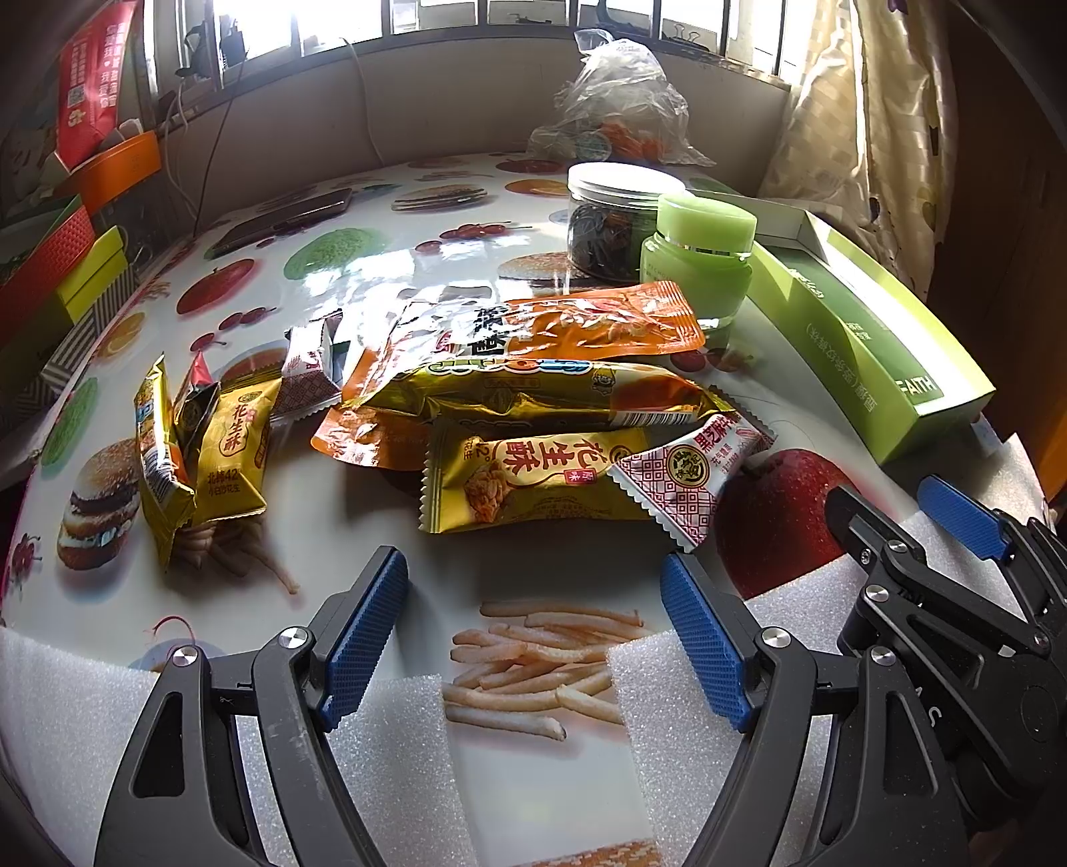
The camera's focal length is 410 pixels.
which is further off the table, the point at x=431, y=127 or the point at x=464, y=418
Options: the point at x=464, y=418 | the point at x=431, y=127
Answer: the point at x=431, y=127
